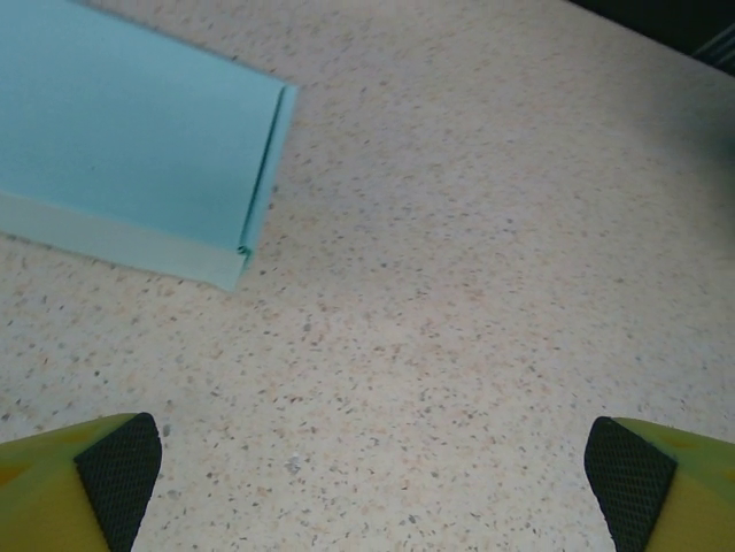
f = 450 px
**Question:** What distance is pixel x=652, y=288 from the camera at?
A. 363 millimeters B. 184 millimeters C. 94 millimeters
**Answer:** A. 363 millimeters

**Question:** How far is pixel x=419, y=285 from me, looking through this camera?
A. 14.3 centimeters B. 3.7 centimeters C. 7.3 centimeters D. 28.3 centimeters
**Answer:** D. 28.3 centimeters

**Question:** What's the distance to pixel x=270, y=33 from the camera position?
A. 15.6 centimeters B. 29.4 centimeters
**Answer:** B. 29.4 centimeters

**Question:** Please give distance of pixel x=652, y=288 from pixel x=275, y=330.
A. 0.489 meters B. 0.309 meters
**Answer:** B. 0.309 meters

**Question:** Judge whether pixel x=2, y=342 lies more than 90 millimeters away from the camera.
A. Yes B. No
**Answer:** A. Yes

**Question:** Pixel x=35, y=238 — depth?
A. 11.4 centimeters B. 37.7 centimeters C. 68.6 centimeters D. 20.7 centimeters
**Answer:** D. 20.7 centimeters

